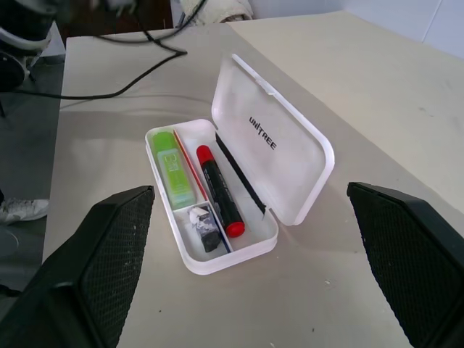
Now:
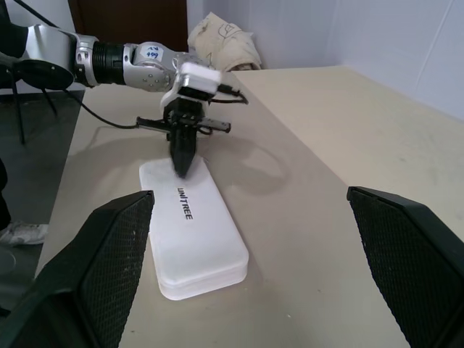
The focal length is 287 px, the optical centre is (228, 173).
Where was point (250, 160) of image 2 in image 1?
hidden
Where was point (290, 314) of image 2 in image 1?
[326, 281]
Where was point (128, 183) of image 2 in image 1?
[130, 150]
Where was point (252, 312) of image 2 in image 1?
[286, 282]
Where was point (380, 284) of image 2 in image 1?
on the gripper
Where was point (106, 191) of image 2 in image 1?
[106, 161]
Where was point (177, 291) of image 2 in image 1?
[203, 265]
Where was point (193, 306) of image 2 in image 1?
[221, 280]
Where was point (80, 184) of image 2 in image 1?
[77, 155]
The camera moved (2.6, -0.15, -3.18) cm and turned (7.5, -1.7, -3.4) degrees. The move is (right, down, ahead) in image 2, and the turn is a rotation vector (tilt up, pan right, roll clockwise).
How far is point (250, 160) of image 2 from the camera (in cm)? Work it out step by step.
In image 1: hidden, so can't triangulate
Estimated depth ≈ 42.9 cm
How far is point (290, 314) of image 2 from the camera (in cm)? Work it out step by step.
In image 1: (326, 281)
Lens distortion: small
Without the rotation = (326, 281) rotated by (-7.5, 1.7, 3.4) degrees = (334, 334)
Parallax in x = 334 - 290 = 44 px
Pixels from centre = 334 - 228 = 106 px
Depth = (focal length · move right - pixels from centre · move ahead) / parallax = (287 · 2.6 - 106 · (-3.18)) / 44 = (746.2 - (-337.08)) / 44 = 1083.28 / 44 = 24.6 cm
